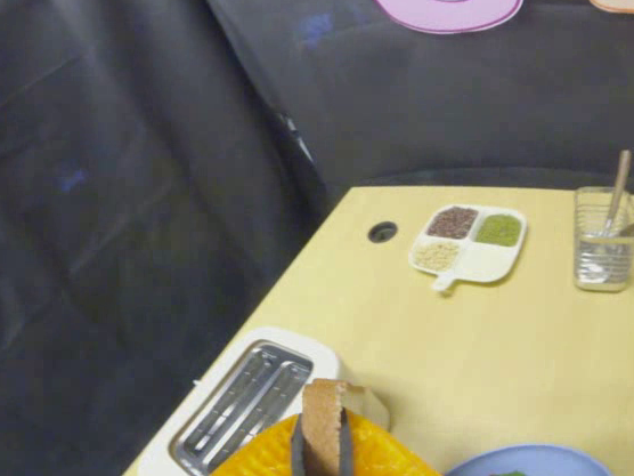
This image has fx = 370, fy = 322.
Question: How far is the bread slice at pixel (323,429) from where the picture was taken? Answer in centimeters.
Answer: I'd say 11.1 centimeters.

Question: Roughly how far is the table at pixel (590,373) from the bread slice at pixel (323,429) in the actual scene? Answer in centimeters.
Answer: Roughly 35.4 centimeters in a straight line.

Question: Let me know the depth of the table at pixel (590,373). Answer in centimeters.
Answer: The table at pixel (590,373) sits about 29.5 centimeters away.

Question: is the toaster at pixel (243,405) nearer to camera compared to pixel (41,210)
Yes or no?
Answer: Yes.

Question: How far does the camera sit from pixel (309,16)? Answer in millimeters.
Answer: Approximately 609 millimeters.

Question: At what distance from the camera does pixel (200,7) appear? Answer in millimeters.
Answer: 680 millimeters from the camera.

